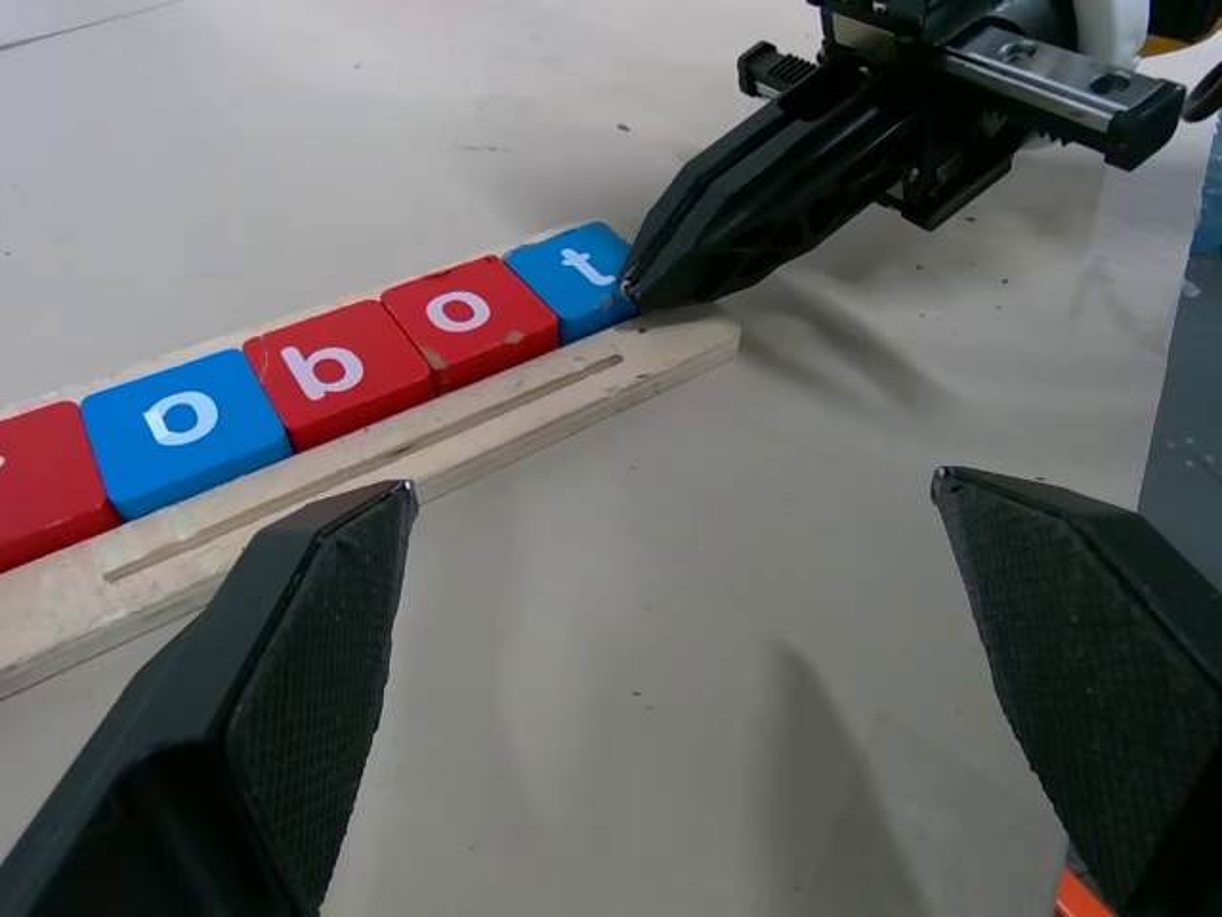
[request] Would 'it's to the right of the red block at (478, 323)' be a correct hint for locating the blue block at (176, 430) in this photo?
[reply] No
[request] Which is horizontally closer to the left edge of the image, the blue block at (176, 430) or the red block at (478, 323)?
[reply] The blue block
